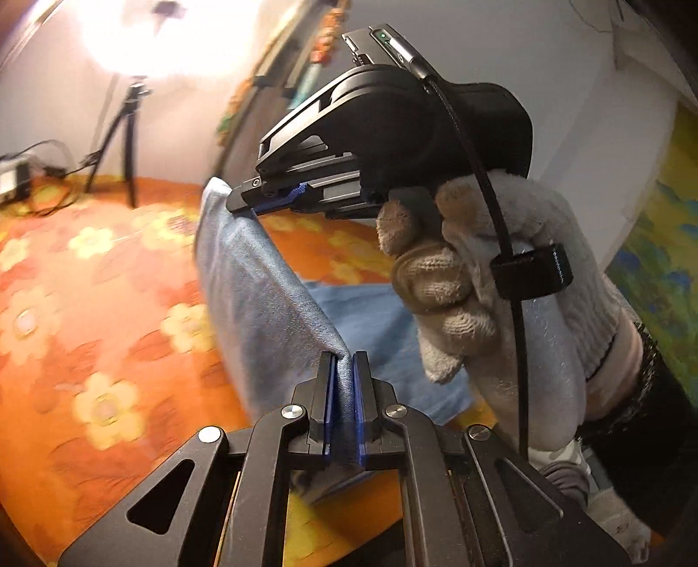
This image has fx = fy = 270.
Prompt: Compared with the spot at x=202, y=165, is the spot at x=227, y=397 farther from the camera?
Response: Nope

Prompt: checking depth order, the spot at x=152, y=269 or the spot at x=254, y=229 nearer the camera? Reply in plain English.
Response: Looking at the spot at x=152, y=269 and the spot at x=254, y=229, the camera sits closer to the spot at x=254, y=229.

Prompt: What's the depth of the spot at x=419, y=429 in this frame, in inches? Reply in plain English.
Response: The spot at x=419, y=429 lies at roughly 2.7 inches from the camera.

